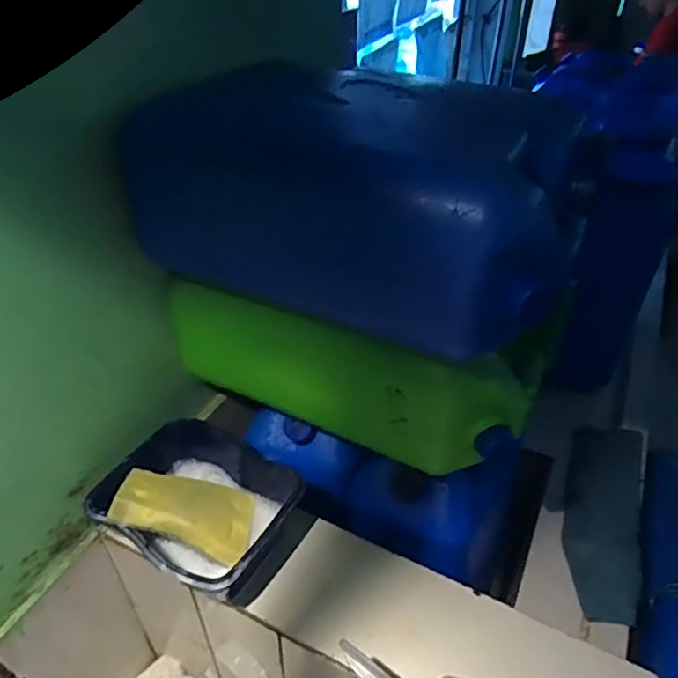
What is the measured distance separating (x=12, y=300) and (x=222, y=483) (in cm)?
32.7

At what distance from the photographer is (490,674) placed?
0.56 meters

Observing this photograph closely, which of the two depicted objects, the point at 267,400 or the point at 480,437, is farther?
the point at 267,400

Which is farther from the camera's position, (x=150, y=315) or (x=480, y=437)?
(x=150, y=315)

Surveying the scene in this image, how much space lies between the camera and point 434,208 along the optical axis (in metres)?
0.42

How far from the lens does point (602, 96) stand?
4.485 ft

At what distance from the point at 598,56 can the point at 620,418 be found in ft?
2.78

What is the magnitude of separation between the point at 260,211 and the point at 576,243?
0.28m

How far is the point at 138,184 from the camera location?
1.767ft

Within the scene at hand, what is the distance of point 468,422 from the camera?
0.56 meters

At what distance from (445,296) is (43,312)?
0.38 metres

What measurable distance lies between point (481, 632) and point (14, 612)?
487 mm

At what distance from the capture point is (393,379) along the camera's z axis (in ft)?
1.83

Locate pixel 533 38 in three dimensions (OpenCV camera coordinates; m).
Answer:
(0.866, -1.342, 2.524)

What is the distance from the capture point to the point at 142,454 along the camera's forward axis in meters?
0.67

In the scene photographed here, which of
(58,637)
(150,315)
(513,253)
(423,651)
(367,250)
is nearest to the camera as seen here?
(513,253)

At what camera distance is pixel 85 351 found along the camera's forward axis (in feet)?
1.92

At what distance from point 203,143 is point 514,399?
379mm

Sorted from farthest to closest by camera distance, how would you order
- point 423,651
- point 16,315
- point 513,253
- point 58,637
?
1. point 58,637
2. point 423,651
3. point 16,315
4. point 513,253

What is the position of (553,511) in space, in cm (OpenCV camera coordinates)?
(34.1, 27.4, 90.1)

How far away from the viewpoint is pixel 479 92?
50.4 cm

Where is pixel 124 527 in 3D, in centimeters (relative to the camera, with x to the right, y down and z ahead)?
(-22.1, 19.5, 58.4)

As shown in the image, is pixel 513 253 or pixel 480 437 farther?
pixel 480 437
